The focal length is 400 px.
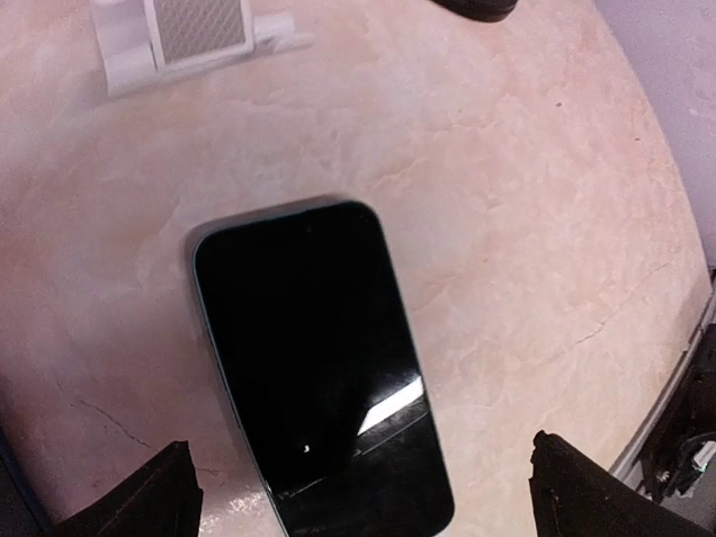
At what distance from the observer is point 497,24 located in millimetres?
218

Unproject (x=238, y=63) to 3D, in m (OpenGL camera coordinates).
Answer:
(-0.050, 0.086, -0.147)

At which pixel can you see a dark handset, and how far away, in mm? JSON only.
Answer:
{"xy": [319, 369], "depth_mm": 137}

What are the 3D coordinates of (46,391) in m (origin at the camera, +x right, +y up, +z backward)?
(-0.108, -0.043, -0.104)

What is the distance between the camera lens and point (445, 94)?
0.19 m

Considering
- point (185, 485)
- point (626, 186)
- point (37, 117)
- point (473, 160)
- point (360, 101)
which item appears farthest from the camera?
point (626, 186)

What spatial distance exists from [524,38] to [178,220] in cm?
24.7

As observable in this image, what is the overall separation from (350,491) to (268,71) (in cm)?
17.3

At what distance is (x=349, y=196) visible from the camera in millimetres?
159

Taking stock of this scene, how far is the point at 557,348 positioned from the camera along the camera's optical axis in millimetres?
194

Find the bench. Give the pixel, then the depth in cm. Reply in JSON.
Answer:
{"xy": [503, 224], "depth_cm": 18.9}

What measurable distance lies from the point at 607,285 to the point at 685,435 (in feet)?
0.56

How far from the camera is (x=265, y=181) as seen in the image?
0.15m

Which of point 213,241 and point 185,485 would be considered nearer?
point 185,485

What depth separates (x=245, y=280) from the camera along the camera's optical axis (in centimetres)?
13.0

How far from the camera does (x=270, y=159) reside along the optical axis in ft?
0.48

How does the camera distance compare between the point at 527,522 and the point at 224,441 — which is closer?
the point at 224,441

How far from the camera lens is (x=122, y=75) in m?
0.10

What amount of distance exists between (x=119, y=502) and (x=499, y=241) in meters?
0.18
